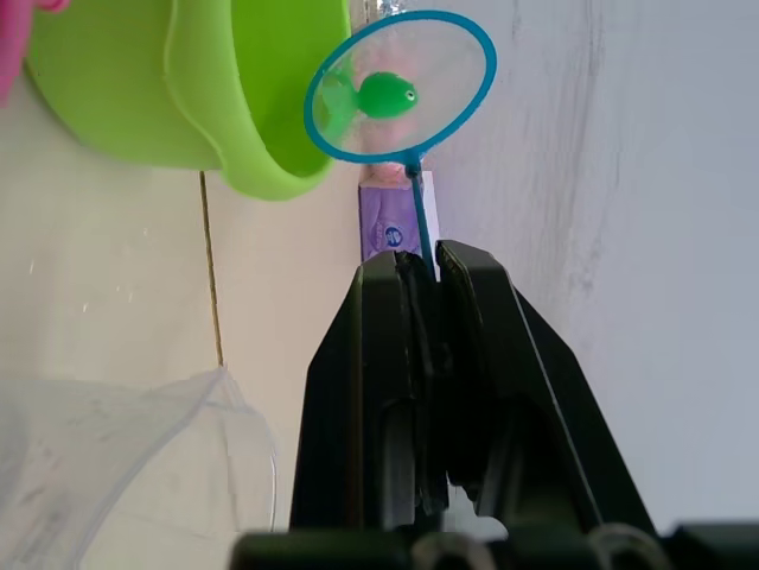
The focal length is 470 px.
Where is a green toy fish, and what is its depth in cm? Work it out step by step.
Position in the image: (387, 95)
Edge pixels: (362, 85), (409, 109)
Apparent size = √((409 − 362)² + (109 − 85)²) = 53 px
Actual size ≈ 1.9 cm
Depth = focal length × actual size / apparent size = 470 × 1.9 / 53 = 16.8 cm
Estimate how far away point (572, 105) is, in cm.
54.8
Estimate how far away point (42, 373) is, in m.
0.170
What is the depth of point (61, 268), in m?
0.177
